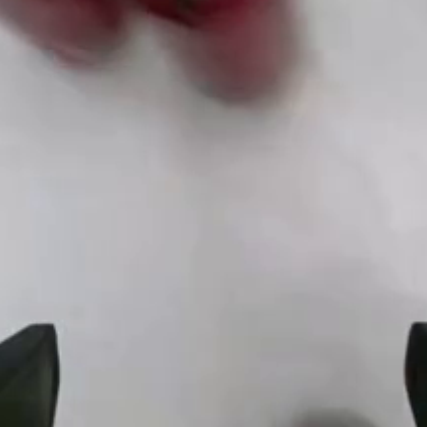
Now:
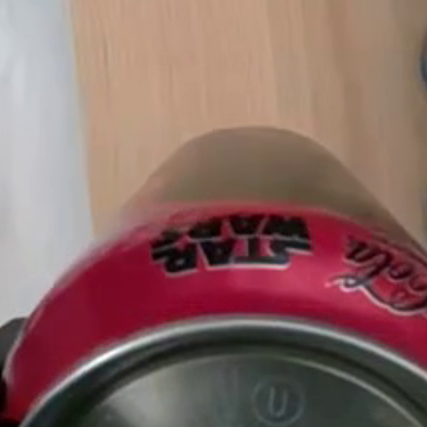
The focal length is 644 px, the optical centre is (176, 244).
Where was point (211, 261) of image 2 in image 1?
moved
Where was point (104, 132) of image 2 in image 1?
out of view
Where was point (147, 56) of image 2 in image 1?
out of view
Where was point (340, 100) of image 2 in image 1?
out of view
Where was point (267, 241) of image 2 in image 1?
moved
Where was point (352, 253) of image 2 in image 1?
moved
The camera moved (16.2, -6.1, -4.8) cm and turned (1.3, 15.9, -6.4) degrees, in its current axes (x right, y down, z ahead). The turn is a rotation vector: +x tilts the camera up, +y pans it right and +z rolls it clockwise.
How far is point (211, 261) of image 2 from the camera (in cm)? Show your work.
In image 1: it moved, so can't triangulate
Estimated depth ≈ 7.1 cm
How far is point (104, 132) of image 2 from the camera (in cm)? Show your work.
In image 1: out of view, so can't triangulate
Estimated depth ≈ 24.4 cm
